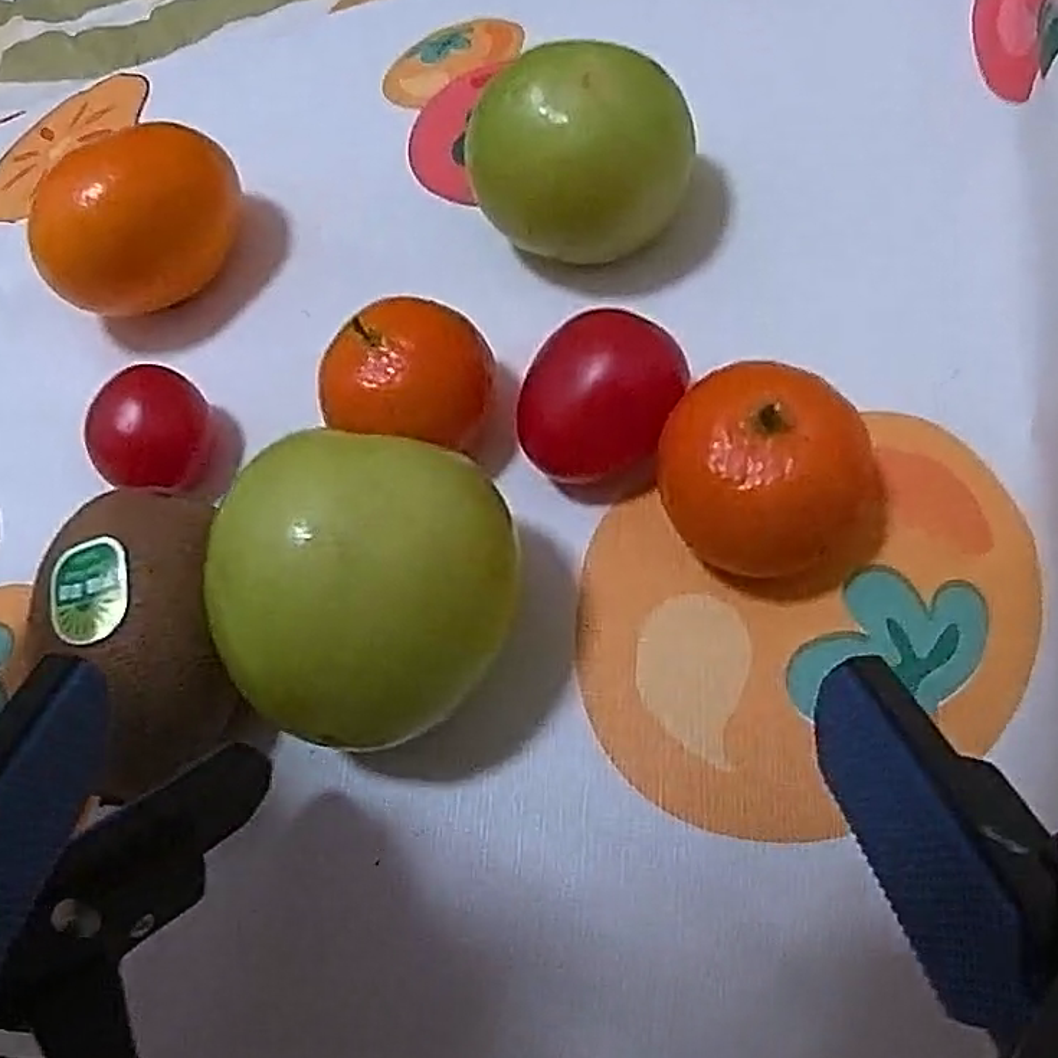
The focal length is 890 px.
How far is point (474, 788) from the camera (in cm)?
15.1
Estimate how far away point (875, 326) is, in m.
0.175
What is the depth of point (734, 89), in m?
0.225
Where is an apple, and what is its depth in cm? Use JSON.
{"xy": [362, 562], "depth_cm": 13.0}
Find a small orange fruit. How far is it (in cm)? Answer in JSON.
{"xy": [137, 216], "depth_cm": 20.9}
